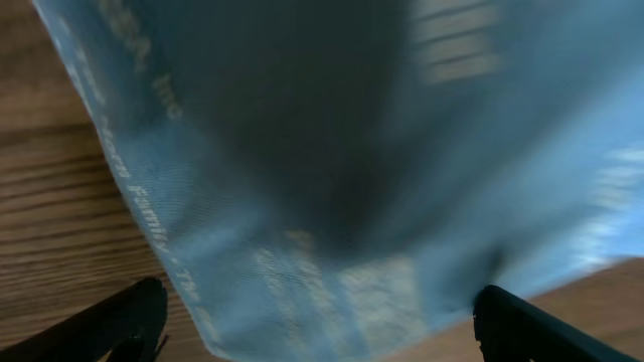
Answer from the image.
Find the distance between the point at (x=588, y=231) and the camera. About 0.135 m
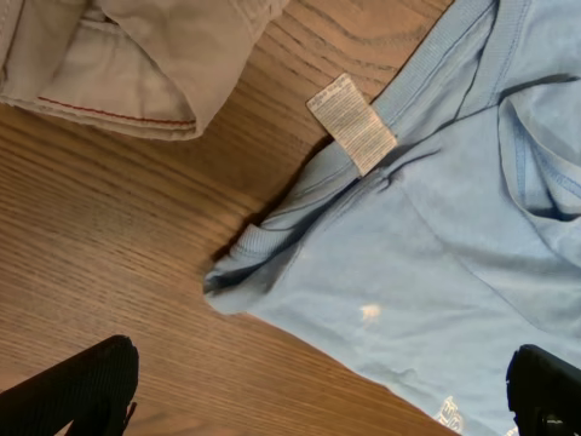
Find the distance between the point at (x=454, y=39) and the camera. About 0.195 m
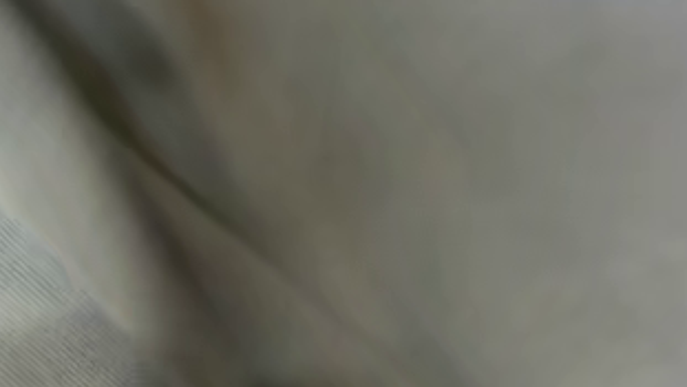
Find the distance between the point at (x=182, y=107) and the camera. About 0.101 m
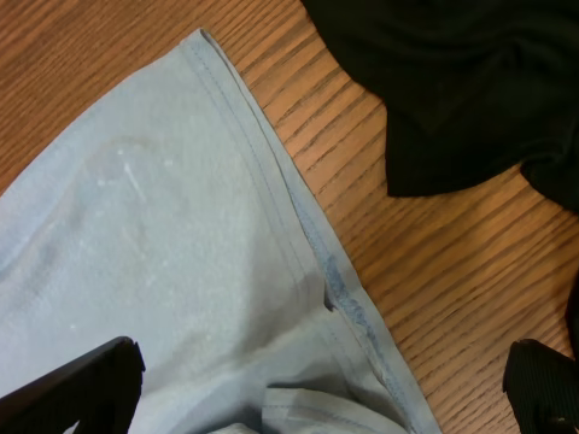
Find the distance between the point at (x=457, y=291) and the camera. About 0.196 m
